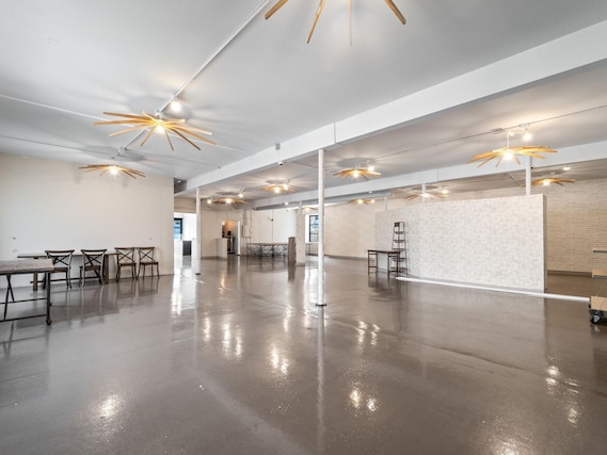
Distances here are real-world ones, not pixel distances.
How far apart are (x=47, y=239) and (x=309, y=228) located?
13576 millimetres

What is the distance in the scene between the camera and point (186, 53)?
3.30m

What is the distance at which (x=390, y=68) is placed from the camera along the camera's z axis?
11.7ft

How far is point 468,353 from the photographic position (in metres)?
3.13

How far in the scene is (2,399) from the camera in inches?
88.1

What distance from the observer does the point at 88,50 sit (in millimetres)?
3229

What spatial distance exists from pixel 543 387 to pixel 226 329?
347 cm

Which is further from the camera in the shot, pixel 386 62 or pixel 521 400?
pixel 386 62

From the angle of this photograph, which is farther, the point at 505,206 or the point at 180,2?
the point at 505,206

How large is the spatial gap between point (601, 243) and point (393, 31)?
36.4ft

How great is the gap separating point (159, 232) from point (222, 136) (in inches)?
205

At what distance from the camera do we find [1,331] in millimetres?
3810

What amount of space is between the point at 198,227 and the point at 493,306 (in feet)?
29.9

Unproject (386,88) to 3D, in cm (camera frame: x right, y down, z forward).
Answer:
(121, -202, 406)

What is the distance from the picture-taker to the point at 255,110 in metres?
4.80

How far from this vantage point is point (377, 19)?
2.75m

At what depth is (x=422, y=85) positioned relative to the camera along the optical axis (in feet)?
13.0

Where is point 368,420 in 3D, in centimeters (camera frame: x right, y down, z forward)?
(45, 134, 194)

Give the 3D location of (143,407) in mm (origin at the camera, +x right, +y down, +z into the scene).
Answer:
(-1201, 1354, 2112)

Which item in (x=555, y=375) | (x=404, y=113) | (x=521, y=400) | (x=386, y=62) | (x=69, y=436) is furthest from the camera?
(x=404, y=113)

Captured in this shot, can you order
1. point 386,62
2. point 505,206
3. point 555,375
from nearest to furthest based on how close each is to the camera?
point 555,375
point 386,62
point 505,206

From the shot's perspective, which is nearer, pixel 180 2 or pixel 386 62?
pixel 180 2

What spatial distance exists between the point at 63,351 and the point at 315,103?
4.70m
